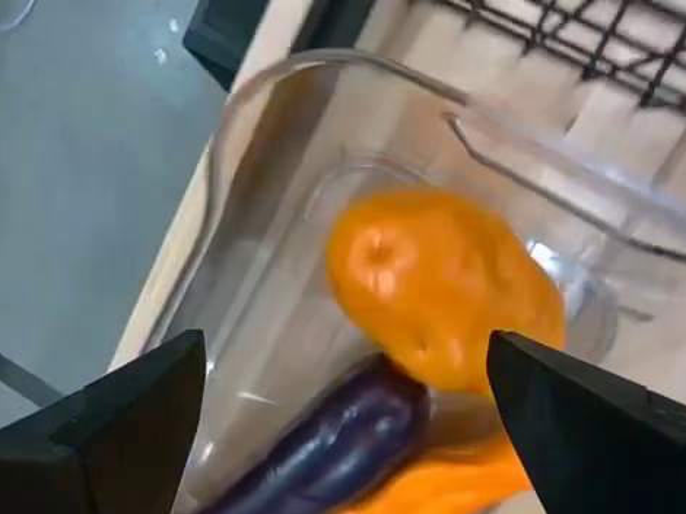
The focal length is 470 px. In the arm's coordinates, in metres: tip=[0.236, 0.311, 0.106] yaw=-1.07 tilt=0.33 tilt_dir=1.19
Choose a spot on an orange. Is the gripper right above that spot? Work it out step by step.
Orange: at (441, 285)
Where the gripper would land: (371, 307)
Gap right in the image ≈ 0.024 m
Gap up in the image ≈ 0.009 m
Image right, in the arm's axes = (cos(yaw), sin(yaw)) = (cos(-1.07), sin(-1.07)) = (0.480, -0.877)
Image up, in the arm's axes = (-sin(yaw), cos(yaw)) = (0.877, 0.480)
Move = gap right × image right + gap up × image up = 0.024 × (0.480, -0.877) + 0.009 × (0.877, 0.480) = (0.019, -0.017) m
Goal = tip + move = (0.236, 0.311) + (0.019, -0.017) = (0.255, 0.294) m
Distance to move = √(0.019² + (-0.017)²) = 0.025 m
Lined up (within 0.02 m)? 0.025 ≥ 0.02, so no
